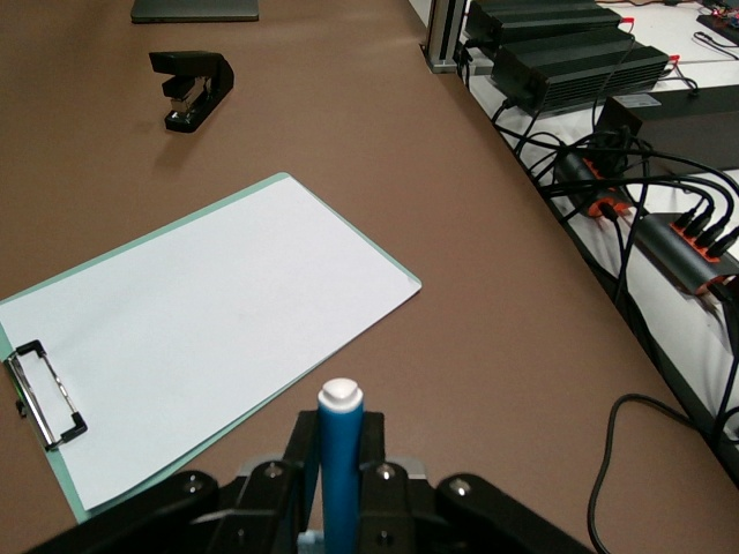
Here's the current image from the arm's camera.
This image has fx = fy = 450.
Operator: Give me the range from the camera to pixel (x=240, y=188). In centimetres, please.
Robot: ~49.2 centimeters.
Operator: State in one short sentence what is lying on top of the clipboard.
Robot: A blank sheet of white paper is on the clipboard.
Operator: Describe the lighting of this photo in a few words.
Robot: Fairly even indoor lighting, soft shadows
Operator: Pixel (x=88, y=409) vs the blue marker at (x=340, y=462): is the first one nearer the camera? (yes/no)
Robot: No.
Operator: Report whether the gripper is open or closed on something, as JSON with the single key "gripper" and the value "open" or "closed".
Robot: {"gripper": "closed"}
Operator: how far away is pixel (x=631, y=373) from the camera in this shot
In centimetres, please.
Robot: ~37.3 centimeters.
